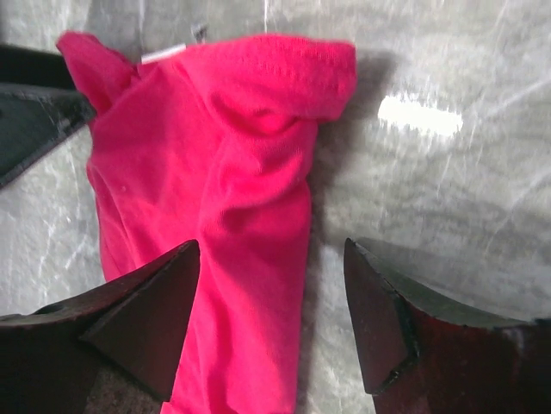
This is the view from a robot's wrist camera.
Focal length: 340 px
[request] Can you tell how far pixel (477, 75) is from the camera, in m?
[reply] 0.110
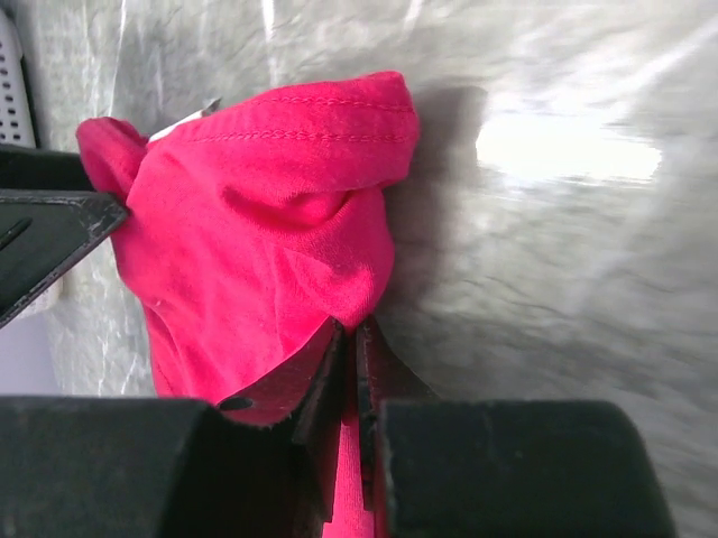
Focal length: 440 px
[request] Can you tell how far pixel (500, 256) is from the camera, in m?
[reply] 0.113
